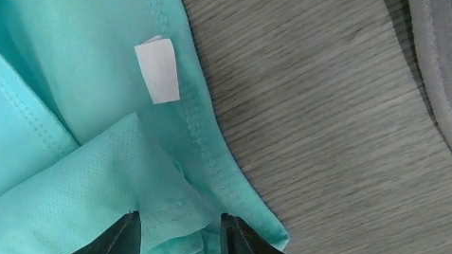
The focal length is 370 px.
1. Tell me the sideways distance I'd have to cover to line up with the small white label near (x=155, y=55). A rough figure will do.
1 cm left
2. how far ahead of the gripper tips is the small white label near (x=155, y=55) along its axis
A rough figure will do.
6 cm
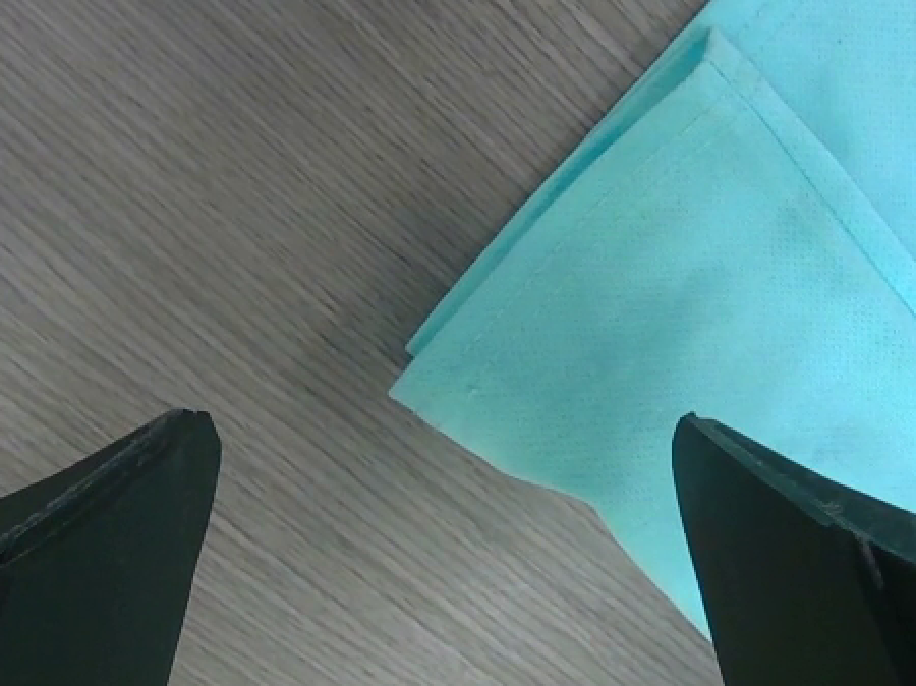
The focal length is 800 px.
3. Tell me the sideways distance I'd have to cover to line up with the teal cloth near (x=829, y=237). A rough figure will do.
10 cm right
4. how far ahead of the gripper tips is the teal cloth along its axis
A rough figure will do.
6 cm
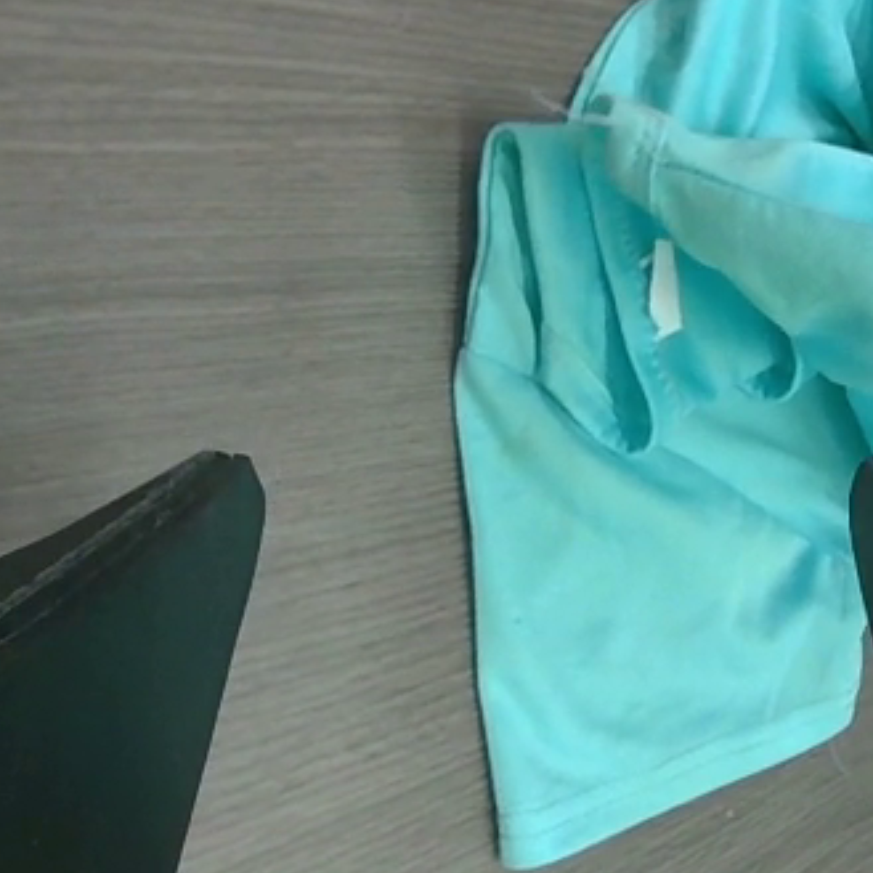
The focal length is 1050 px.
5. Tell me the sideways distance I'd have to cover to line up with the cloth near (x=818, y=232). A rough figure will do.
6 cm right
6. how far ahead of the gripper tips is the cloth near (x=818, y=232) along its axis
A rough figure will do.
10 cm
